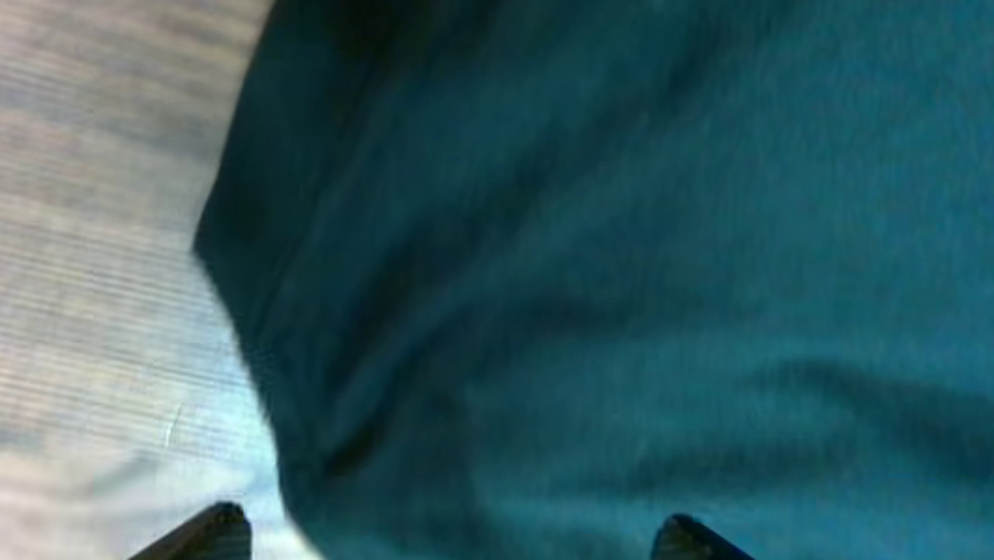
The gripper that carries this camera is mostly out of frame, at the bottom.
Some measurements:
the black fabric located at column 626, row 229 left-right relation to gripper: right
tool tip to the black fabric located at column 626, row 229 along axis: 5 cm
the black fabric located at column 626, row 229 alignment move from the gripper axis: right by 4 cm, then up by 3 cm
